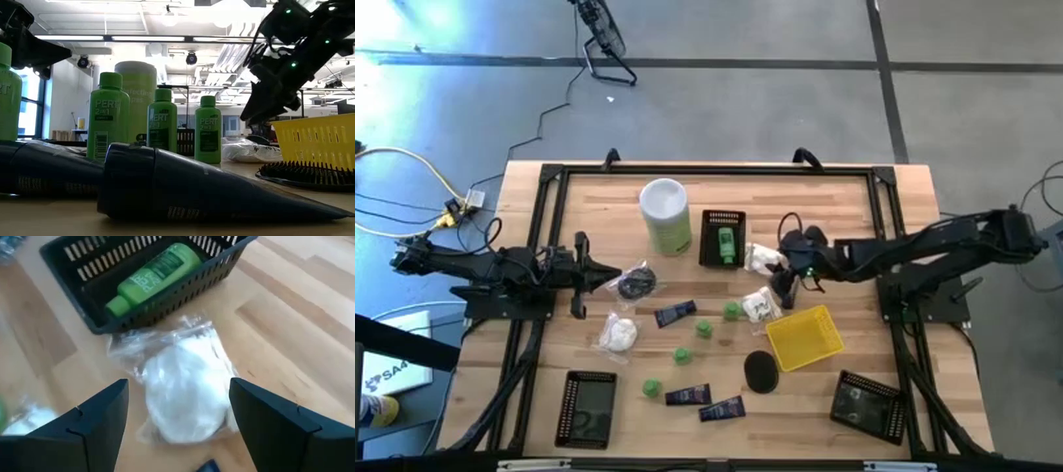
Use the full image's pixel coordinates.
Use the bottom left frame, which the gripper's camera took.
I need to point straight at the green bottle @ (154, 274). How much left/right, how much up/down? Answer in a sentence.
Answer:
Correction is 0.018 m to the left and 0.047 m up.
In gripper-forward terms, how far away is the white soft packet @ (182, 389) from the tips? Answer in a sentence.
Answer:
That'd be 0.042 m.
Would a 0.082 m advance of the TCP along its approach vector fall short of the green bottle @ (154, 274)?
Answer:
Yes.
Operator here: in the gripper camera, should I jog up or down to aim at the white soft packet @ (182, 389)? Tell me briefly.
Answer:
Down, as the camera sees it.
